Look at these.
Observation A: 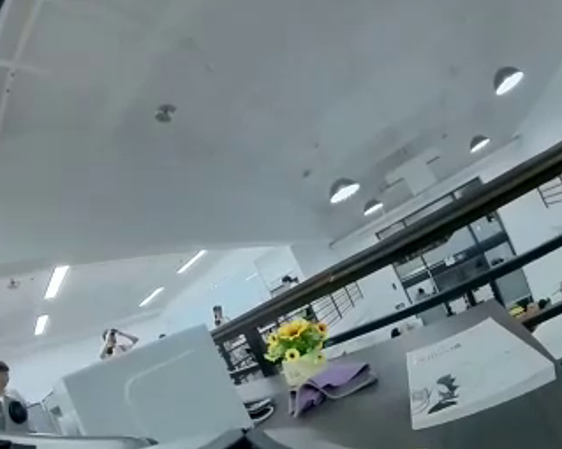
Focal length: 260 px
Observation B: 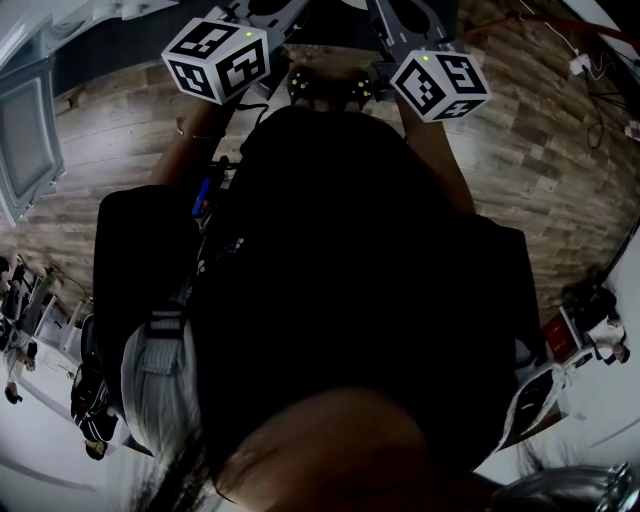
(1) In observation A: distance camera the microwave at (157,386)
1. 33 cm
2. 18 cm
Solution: 1
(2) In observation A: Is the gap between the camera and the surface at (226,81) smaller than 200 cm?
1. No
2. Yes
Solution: 1
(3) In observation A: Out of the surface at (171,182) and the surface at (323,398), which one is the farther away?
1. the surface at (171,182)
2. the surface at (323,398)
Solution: 1
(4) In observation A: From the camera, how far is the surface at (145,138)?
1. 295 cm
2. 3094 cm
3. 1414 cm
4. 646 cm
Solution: 1
